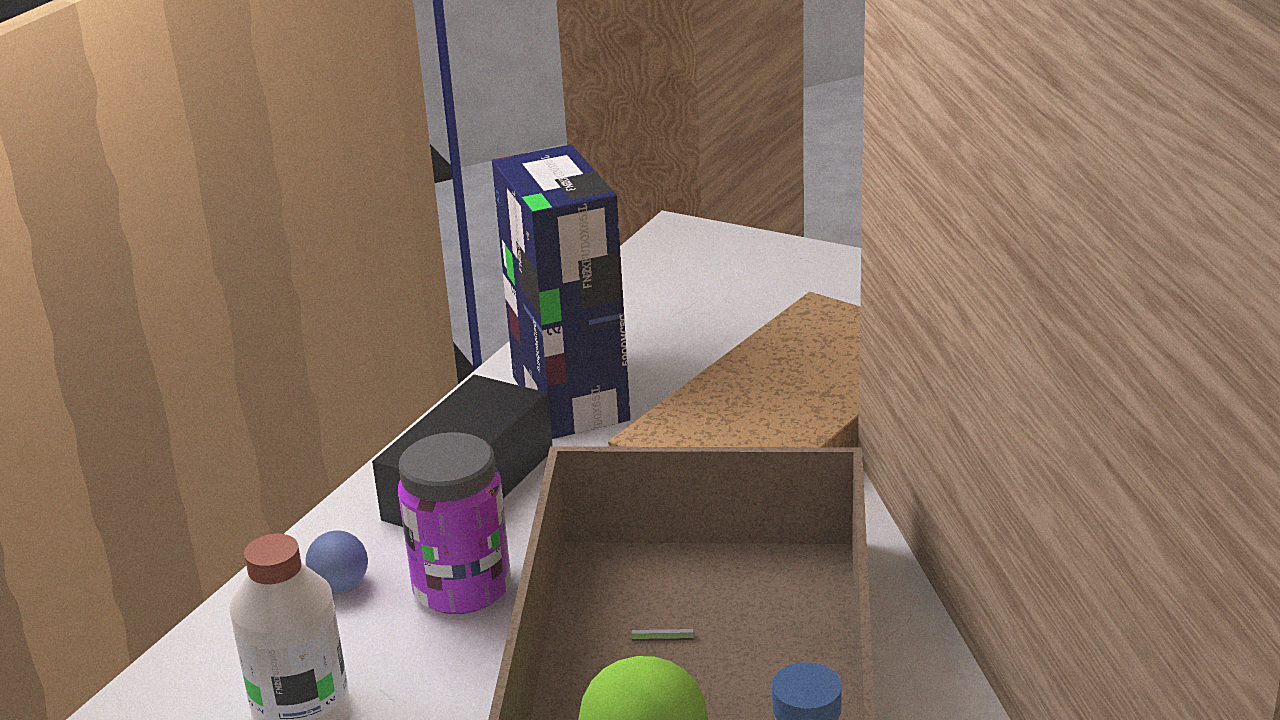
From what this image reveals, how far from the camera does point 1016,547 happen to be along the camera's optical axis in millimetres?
961

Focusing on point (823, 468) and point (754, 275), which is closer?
point (823, 468)

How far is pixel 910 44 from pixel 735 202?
1617 millimetres

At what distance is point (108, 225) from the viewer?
1.367m

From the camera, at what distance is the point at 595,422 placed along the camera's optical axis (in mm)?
1298

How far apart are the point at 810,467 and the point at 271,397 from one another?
637 mm

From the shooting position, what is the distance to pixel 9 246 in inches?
50.51

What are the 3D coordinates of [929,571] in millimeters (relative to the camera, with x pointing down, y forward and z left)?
(134, 1123, -183)

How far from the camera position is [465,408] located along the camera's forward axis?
1239 mm

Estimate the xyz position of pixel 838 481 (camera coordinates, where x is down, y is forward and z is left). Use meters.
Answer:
(0.078, 1.135, -0.127)

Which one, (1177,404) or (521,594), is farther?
(521,594)

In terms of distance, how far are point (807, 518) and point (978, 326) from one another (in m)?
0.232

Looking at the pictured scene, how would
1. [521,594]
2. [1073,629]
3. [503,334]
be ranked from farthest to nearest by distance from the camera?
[503,334]
[521,594]
[1073,629]

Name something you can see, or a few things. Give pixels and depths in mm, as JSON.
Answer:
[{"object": "jar", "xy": [454, 523], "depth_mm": 1079}, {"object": "bottle", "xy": [288, 636], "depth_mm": 986}]

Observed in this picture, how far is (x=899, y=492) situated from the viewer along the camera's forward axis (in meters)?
1.162

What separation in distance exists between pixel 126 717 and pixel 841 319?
1.984ft

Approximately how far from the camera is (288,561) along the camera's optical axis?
0.982 metres

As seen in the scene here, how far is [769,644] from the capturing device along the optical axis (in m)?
1.076
